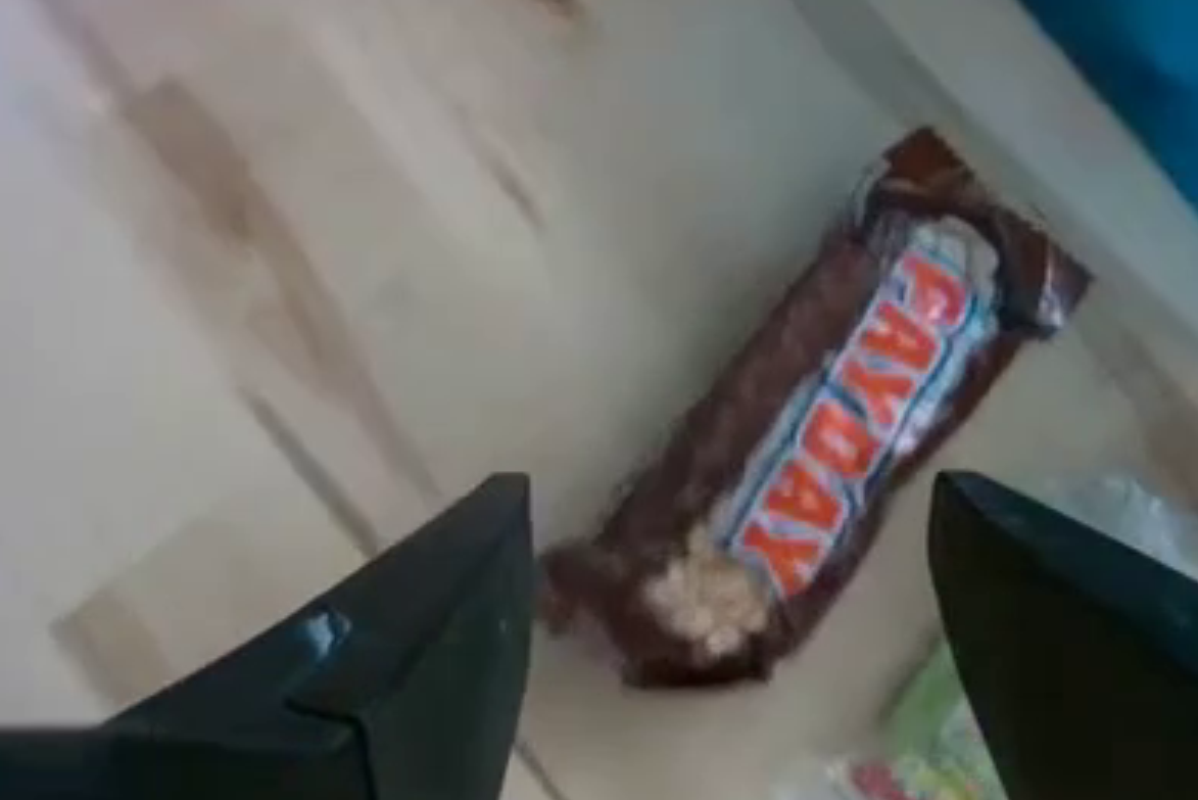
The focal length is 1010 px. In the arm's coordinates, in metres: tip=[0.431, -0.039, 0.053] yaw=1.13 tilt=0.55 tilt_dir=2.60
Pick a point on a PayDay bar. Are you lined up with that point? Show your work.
PayDay bar: pixel (810, 461)
Spot straight below the gripper: (724, 531)
Offset right in the image ≈ 0.013 m
Offset up in the image ≈ 0.010 m
Image right, in the arm's axes = (cos(yaw), sin(yaw)) = (cos(1.13), sin(1.13)) = (0.427, 0.904)
Image up, in the arm's axes = (-sin(yaw), cos(yaw)) = (-0.904, 0.427)
Move = offset right · image right + offset up · image up = 0.013 · (0.427, 0.904) + 0.010 · (-0.904, 0.427) = (-0.003, 0.016) m
Goal = tip + move = (0.431, -0.039) + (-0.003, 0.016) = (0.428, -0.023) m
Distance to move = √((-0.003)² + 0.016²) = 0.016 m
Lined up (within 0.02 m)? 0.016 < 0.02, so yes
